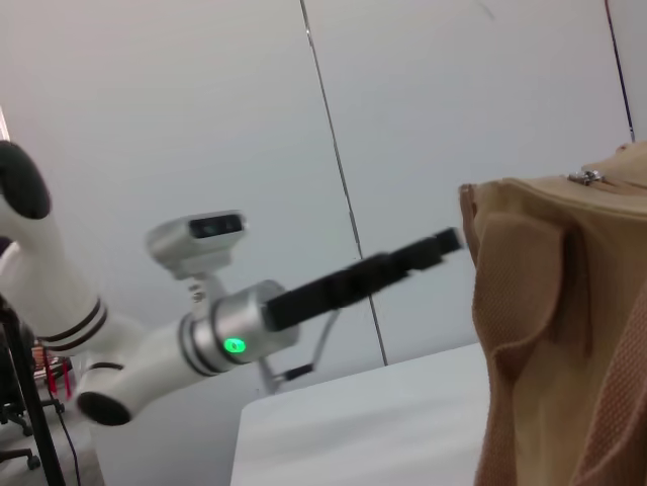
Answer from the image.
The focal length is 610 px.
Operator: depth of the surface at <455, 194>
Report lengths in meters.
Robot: 0.854 meters.
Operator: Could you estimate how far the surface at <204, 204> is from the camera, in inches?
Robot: 31.8 inches.
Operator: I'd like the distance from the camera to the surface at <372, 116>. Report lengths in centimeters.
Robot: 82.6 centimeters.
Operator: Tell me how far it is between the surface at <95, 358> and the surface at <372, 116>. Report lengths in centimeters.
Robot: 47.0 centimeters.
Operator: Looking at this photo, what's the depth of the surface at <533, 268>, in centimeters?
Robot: 28.7 centimeters.
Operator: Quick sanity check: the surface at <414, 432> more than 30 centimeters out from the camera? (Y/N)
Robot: Y.
